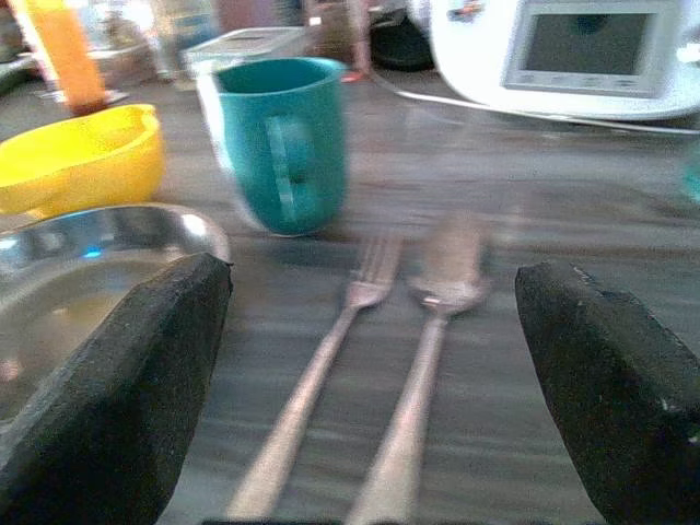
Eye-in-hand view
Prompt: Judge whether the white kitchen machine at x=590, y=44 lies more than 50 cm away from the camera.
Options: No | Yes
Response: No

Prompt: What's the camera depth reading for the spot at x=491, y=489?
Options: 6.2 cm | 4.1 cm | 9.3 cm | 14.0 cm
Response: 14.0 cm

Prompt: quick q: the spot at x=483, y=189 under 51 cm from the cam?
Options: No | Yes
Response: Yes

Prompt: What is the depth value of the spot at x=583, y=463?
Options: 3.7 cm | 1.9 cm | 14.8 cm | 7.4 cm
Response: 7.4 cm

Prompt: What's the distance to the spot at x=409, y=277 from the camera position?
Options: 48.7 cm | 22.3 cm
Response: 22.3 cm

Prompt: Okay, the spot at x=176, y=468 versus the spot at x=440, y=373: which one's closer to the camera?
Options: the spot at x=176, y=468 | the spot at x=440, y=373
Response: the spot at x=176, y=468

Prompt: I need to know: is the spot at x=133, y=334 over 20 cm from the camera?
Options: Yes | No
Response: No

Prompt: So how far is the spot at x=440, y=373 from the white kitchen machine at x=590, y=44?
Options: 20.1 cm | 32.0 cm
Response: 32.0 cm

